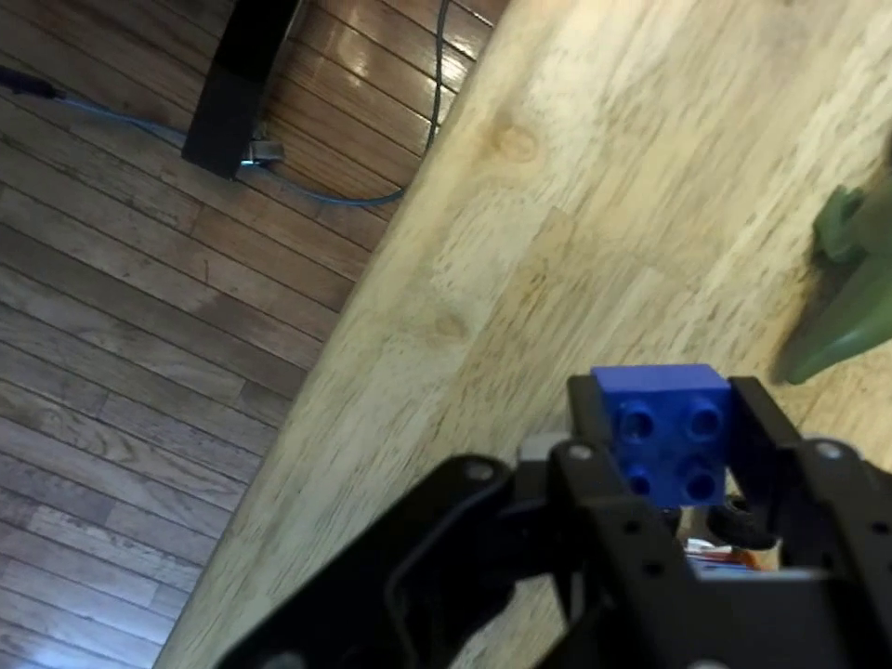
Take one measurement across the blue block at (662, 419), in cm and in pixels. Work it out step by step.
True size ~ 3.4 cm
Opposite edges: (661, 365), (665, 506)
Apparent size = sqrt((665 - 661)**2 + (506 - 365)**2) = 141 px
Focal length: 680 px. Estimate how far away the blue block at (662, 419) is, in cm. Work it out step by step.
Depth = focal length * true size / apparent size = 680 * 3.4 / 141 = 16.4 cm
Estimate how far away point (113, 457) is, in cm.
114.5
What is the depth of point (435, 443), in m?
0.25
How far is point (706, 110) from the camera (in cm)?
24.1
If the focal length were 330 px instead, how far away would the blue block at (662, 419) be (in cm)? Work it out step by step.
Depth = focal length * true size / apparent size = 330 * 3.4 / 141 = 8.0 cm
